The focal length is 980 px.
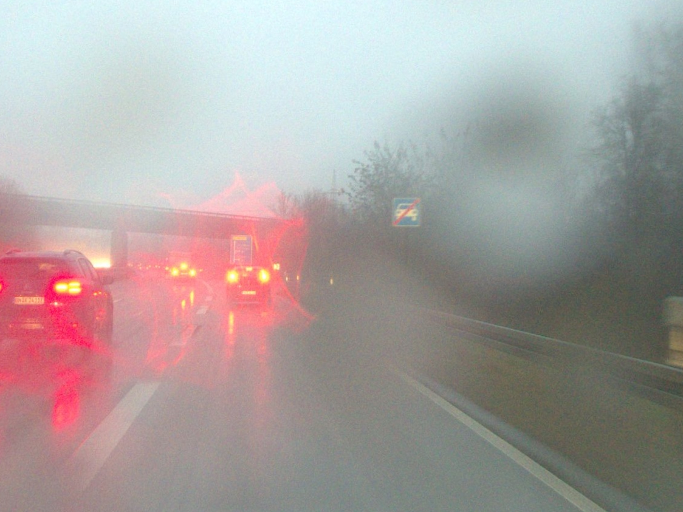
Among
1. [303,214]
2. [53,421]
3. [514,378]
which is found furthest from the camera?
[303,214]

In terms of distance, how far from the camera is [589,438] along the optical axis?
28.4 ft

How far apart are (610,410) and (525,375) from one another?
117 inches

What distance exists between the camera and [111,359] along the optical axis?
48.3 ft

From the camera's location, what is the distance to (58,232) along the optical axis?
48.2 feet

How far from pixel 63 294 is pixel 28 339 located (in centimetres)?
82

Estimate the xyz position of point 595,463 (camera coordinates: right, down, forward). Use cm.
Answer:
(199, 155, 785)

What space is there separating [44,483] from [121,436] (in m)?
1.89

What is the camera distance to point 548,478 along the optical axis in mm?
7314

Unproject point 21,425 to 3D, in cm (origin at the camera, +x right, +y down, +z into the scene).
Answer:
(-480, 242, 1441)

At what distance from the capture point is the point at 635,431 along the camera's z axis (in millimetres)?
8682

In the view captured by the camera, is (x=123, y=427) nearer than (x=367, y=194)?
Yes

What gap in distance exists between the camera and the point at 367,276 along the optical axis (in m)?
22.1

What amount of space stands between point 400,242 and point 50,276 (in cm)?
943

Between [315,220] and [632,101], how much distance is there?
7.99 m

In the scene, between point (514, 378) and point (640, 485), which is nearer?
point (640, 485)

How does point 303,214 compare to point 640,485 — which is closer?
point 640,485

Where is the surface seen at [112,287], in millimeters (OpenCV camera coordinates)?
(-3529, 462, 14905)

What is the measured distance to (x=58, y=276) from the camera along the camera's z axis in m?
14.7

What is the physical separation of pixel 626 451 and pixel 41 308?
9342 millimetres

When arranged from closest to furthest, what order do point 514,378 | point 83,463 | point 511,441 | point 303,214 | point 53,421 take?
point 83,463, point 511,441, point 514,378, point 53,421, point 303,214

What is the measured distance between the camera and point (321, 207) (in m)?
22.1

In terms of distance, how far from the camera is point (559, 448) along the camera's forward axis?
28.1ft
